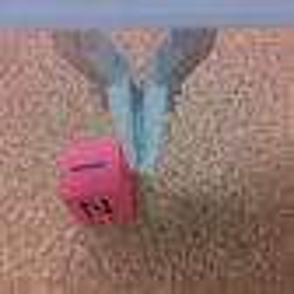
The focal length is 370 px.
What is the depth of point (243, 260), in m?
0.198
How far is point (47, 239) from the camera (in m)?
0.224
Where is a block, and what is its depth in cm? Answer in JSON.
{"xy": [96, 183], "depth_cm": 19.9}
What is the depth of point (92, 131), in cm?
26.4
